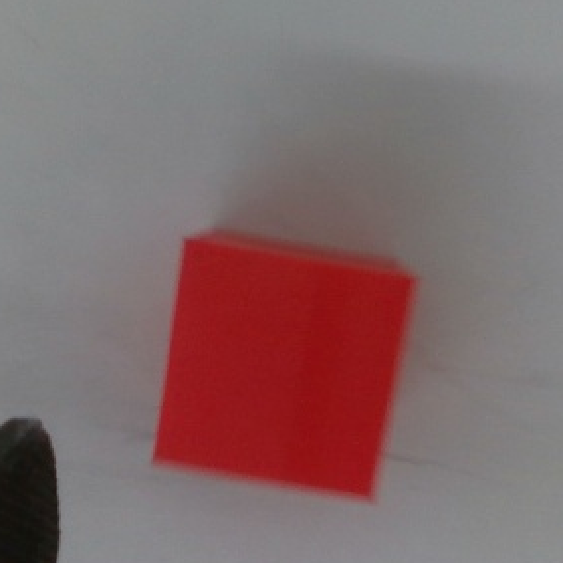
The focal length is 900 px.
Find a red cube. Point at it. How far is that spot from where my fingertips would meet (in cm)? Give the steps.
Where the fingertips would meet: at (328, 488), depth ≈ 11.9 cm
Red cube: at (290, 316), depth ≈ 17.7 cm
Forward = object depth − fingertip depth = 17.7 − 11.9 = 5.8 cm
Right of the fingertips ≈ -0.4 cm
Down from the fingertips ≈ -1.8 cm
Distance = √(forward² + right² + down²) = √(5.8² + (-0.4)² + (-1.8)²) = 6.1 cm
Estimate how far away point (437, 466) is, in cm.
25.0
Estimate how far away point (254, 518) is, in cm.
25.4
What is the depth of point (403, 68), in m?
0.241
